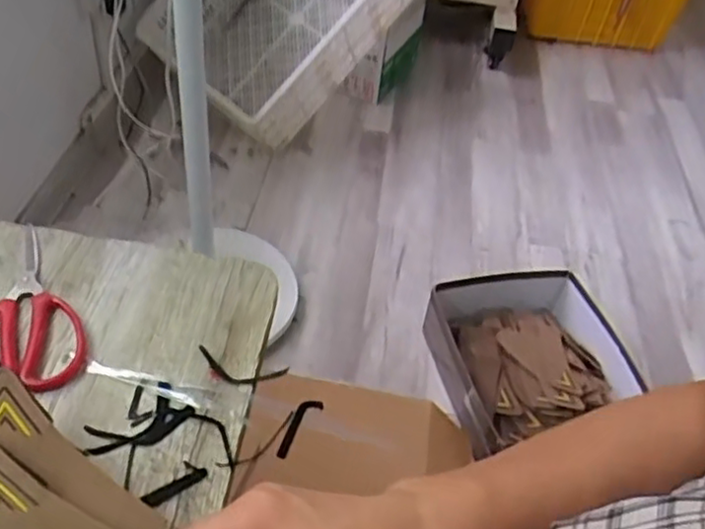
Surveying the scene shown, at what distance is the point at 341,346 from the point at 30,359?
2.629 ft

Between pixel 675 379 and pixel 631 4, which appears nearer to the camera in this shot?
pixel 675 379

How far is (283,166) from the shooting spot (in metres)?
1.75

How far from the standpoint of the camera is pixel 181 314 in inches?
23.71

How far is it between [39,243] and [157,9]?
3.571 feet

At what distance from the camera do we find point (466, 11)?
2.13 meters

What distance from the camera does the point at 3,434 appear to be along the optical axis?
436 mm

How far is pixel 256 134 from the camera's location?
5.492ft

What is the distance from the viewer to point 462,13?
6.993 ft

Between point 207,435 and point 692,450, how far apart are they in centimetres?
31.7

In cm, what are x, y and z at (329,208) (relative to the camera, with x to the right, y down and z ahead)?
(-5.1, -12.4, 154.3)

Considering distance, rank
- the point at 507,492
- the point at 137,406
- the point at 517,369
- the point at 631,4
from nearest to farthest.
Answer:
the point at 507,492, the point at 137,406, the point at 517,369, the point at 631,4

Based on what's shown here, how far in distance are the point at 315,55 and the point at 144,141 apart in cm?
46.2

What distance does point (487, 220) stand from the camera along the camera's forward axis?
1556 millimetres

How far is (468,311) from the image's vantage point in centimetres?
131.8

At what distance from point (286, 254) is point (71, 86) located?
2.553ft

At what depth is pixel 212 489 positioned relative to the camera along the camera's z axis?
48.2 centimetres

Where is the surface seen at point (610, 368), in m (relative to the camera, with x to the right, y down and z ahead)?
(0.439, 0.177, 1.211)

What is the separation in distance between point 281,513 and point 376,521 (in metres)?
0.05

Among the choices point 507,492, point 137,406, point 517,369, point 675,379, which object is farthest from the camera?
point 675,379

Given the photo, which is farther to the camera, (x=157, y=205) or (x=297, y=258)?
(x=157, y=205)

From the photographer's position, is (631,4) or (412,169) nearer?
(412,169)

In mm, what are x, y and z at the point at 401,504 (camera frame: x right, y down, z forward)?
(24, 120, 348)
